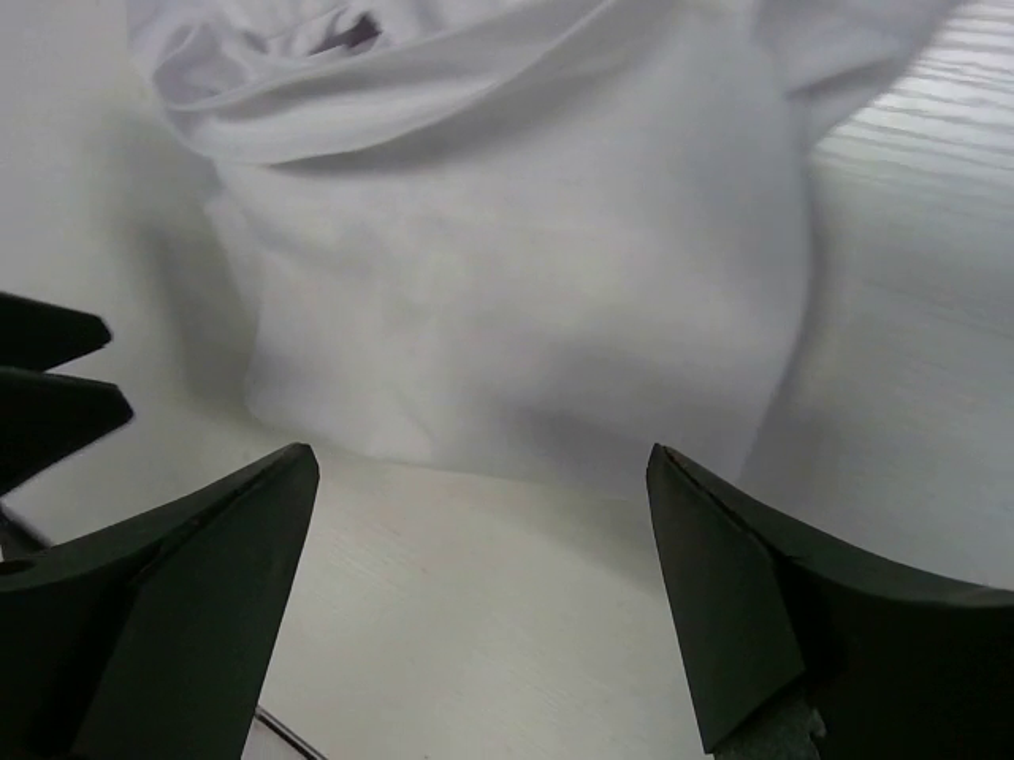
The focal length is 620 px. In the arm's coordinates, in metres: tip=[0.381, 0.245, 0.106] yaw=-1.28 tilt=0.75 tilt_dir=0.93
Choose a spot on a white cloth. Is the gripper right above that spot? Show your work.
White cloth: at (512, 225)
Going straight down, the gripper lands at: (610, 370)
Error right in the image ≈ -0.039 m
Error up in the image ≈ 0.049 m
Image right, in the arm's axes = (cos(yaw), sin(yaw)) = (cos(-1.28), sin(-1.28)) = (0.287, -0.958)
Image up, in the arm's axes = (-sin(yaw), cos(yaw)) = (0.958, 0.287)
Move = error right · image right + error up · image up = -0.039 · (0.287, -0.958) + 0.049 · (0.958, 0.287) = (0.036, 0.051) m
Target = tip + move = (0.381, 0.245) + (0.036, 0.051) = (0.417, 0.296) m
Length of the move = √(0.036² + 0.051²) = 0.062 m
Lined up (within 0.02 m)? 0.062 ≥ 0.02, so no
